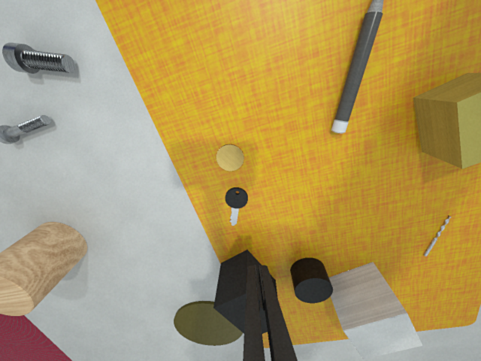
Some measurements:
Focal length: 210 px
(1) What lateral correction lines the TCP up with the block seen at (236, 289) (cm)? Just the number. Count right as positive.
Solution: -1.5
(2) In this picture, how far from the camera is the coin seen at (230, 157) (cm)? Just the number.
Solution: 18.0
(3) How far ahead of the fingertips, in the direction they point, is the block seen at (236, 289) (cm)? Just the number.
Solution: 2.8
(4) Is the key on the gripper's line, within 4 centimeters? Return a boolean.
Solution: True
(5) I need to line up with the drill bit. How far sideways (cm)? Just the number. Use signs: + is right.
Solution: +18.5
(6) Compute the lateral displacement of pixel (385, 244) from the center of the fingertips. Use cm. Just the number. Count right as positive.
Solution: +14.2
